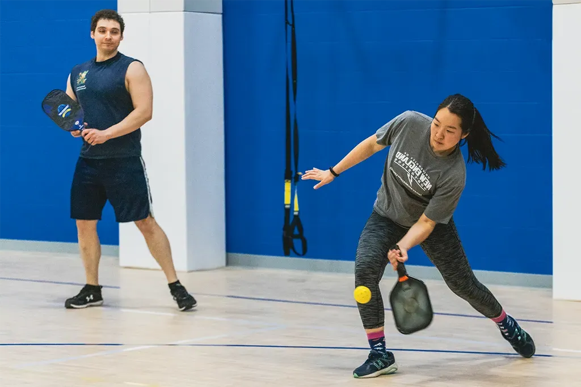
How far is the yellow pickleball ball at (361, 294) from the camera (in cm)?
898.3
